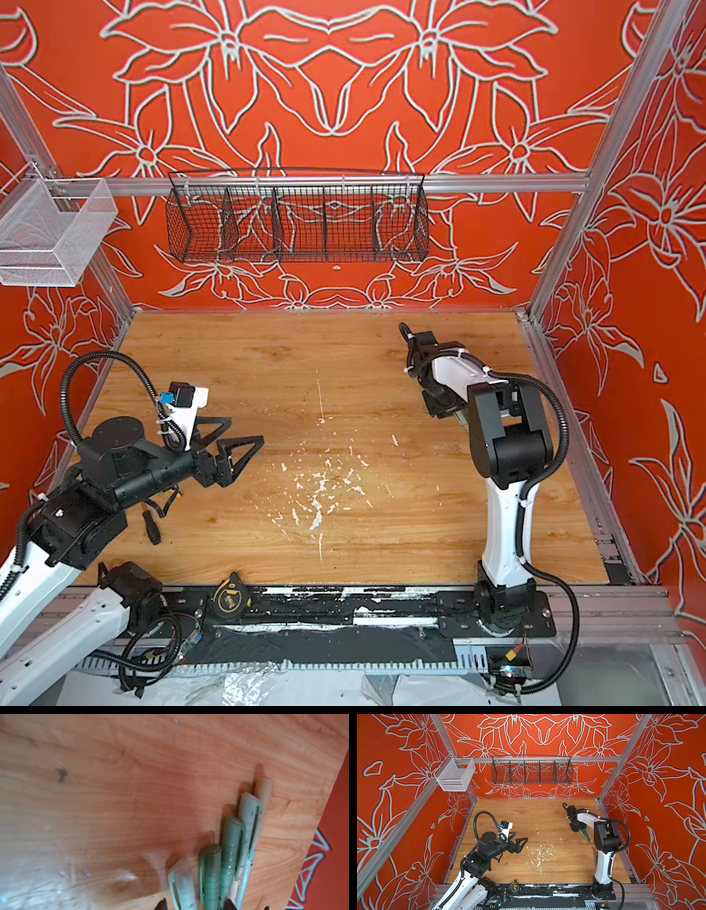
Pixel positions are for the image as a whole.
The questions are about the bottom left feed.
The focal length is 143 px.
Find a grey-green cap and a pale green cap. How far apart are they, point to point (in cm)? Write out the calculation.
Grey-green cap: pixel (250, 807), depth ≈ 10.9 cm
Pale green cap: pixel (183, 879), depth ≈ 9.7 cm
Offset in the image plane ≈ 6.8 cm
Depth offset = 10.9 − 9.7 = 1.2 cm
Distance = √(offset in the image plane² + depth offset²) = √(6.8² + 1.2²) = 6.9 cm
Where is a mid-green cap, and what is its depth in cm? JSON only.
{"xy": [233, 838], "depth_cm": 10.9}
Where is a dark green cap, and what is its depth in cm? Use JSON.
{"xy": [211, 867], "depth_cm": 10.8}
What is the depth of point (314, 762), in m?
0.156
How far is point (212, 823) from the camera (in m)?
0.110
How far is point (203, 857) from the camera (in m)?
0.110
